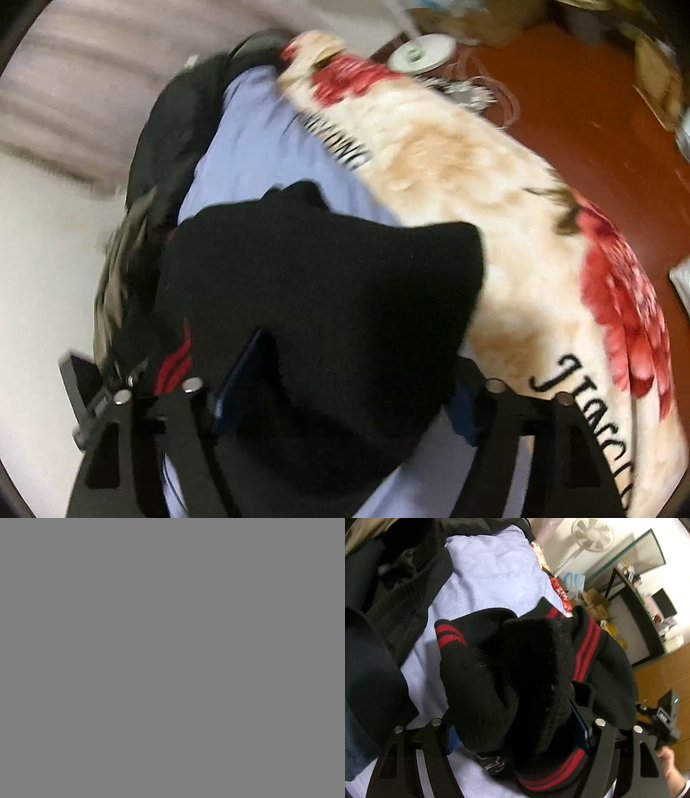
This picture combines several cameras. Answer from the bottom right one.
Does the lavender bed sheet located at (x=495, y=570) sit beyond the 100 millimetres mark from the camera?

yes

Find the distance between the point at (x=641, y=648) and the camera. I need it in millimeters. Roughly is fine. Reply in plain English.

The point at (x=641, y=648) sits about 1117 millimetres away.

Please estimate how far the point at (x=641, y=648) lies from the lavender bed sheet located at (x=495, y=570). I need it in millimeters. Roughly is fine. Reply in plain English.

roughly 1646 millimetres

